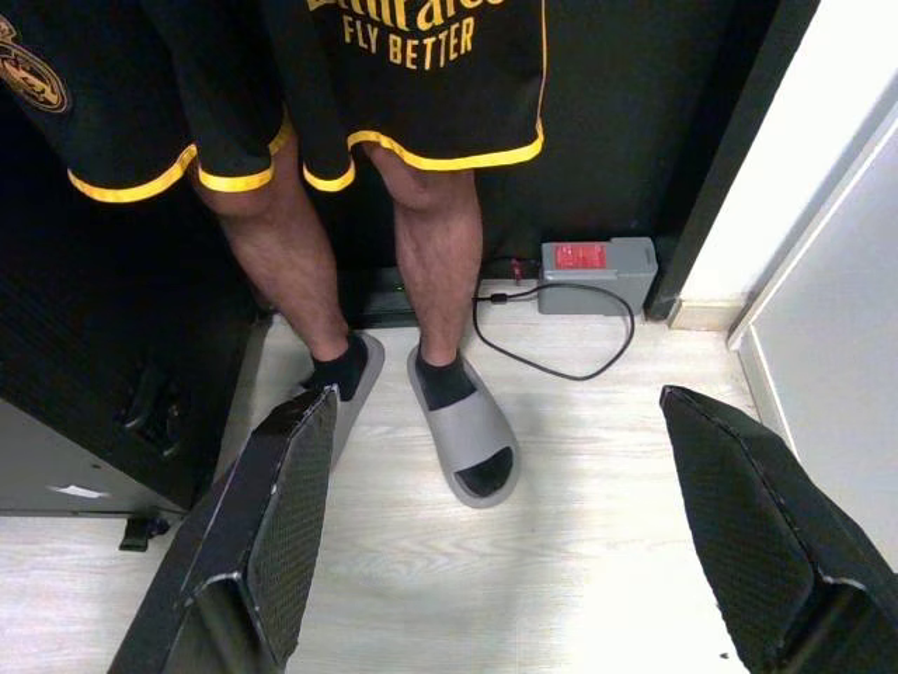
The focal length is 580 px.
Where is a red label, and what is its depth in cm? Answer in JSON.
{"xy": [571, 256], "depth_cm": 88.6}
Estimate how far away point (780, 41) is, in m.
0.56
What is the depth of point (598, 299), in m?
0.93
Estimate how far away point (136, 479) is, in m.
0.63
